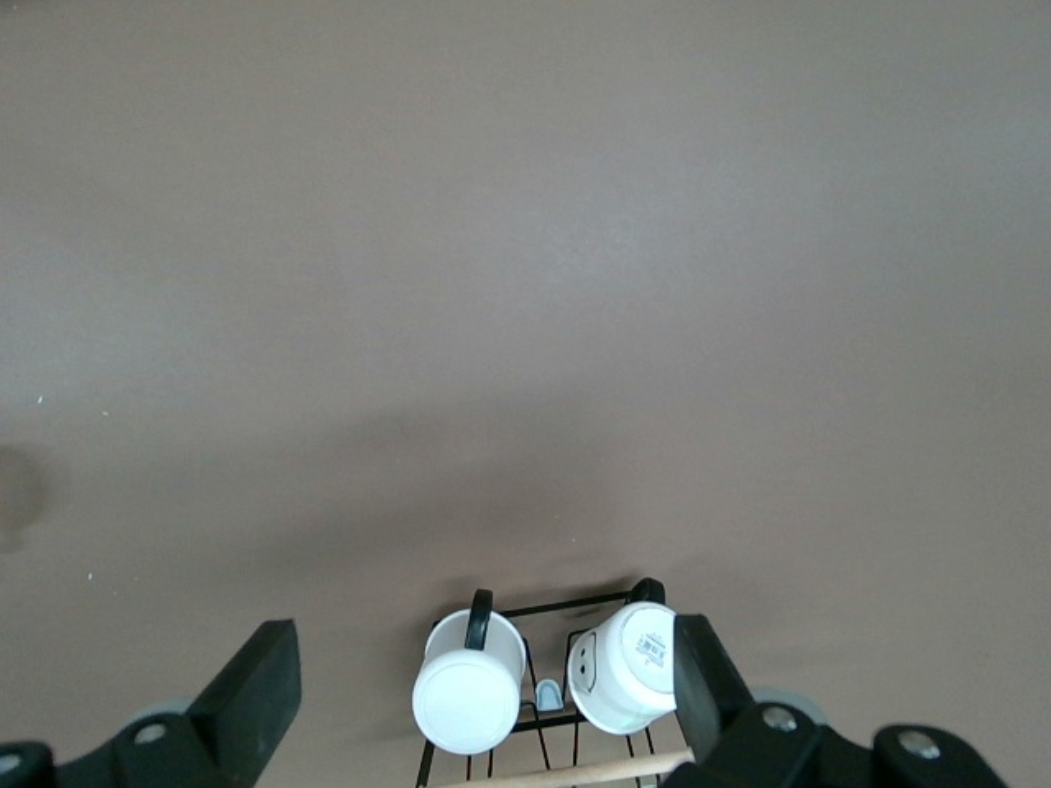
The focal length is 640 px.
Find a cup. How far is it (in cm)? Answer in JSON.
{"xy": [468, 682], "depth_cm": 51.2}
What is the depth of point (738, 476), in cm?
64.1
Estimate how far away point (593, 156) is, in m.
0.59
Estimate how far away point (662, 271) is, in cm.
61.0
